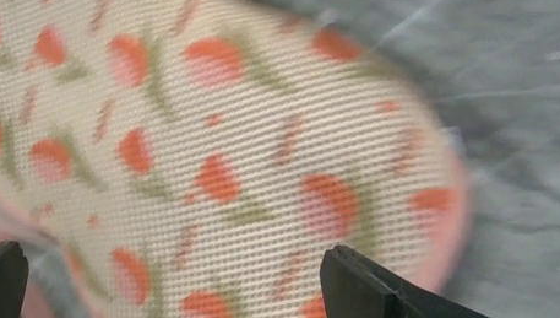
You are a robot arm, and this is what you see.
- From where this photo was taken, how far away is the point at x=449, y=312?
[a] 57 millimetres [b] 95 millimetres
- [b] 95 millimetres
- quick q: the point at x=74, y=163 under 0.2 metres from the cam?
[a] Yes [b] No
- [b] No
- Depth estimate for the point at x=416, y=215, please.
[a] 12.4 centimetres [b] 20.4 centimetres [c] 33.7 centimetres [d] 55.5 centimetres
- [b] 20.4 centimetres
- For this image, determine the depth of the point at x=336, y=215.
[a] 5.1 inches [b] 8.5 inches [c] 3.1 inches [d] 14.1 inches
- [b] 8.5 inches
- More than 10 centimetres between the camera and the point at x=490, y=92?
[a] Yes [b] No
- [a] Yes
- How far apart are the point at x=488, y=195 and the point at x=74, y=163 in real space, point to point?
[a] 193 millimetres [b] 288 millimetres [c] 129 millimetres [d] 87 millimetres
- [a] 193 millimetres
